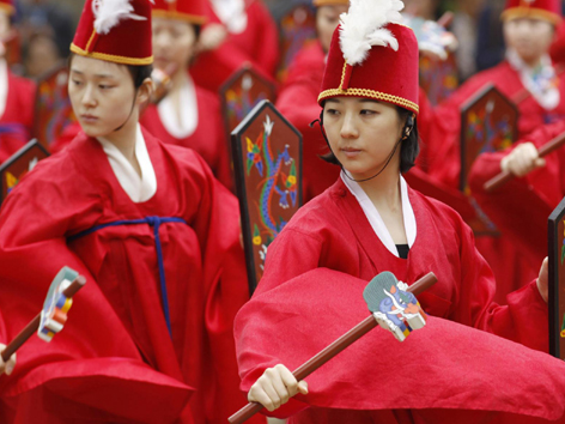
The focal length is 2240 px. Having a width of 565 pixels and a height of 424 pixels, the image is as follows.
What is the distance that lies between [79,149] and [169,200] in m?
0.39

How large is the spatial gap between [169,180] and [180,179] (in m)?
0.06

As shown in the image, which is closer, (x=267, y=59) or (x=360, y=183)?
(x=360, y=183)

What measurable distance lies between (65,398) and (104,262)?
1.67ft

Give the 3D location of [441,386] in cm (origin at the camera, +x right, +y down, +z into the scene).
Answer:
(37, 41, 520)

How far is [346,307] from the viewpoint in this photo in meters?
5.42

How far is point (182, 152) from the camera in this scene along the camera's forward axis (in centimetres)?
803

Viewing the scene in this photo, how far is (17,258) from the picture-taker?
277 inches

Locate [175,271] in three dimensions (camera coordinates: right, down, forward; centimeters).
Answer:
(-36, 20, 756)

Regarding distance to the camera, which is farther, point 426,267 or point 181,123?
point 181,123

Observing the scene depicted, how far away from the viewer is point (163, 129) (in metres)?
11.9

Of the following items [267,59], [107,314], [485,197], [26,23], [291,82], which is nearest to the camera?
[107,314]

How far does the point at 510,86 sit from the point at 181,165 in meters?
6.64

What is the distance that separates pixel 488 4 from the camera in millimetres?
20393

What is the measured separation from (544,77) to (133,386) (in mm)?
7579

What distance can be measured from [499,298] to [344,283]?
226 inches

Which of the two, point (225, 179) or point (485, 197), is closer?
point (485, 197)

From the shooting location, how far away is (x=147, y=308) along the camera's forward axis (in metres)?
7.33

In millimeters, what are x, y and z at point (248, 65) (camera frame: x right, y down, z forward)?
(-182, -784, 11951)

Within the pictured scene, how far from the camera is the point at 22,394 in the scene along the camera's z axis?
7.33 metres

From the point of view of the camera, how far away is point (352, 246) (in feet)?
18.7

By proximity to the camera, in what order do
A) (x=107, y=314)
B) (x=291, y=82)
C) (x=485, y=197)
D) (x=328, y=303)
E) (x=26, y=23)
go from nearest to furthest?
(x=328, y=303)
(x=107, y=314)
(x=485, y=197)
(x=291, y=82)
(x=26, y=23)

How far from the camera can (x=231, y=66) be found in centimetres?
1540
